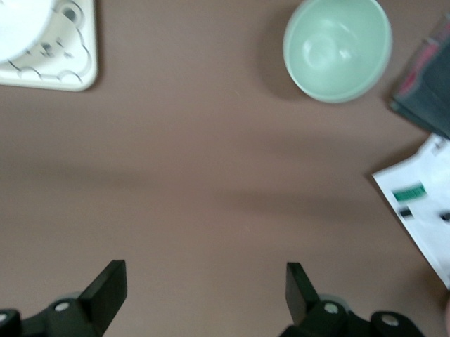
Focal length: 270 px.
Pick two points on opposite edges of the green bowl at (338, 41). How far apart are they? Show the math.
True size ≈ 12.4 cm
Opposite edges: (283, 51), (390, 51)
Size in pixels = 390 - 283 = 107 px
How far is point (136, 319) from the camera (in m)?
0.507
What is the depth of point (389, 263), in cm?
46.4
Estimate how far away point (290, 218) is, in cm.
44.2
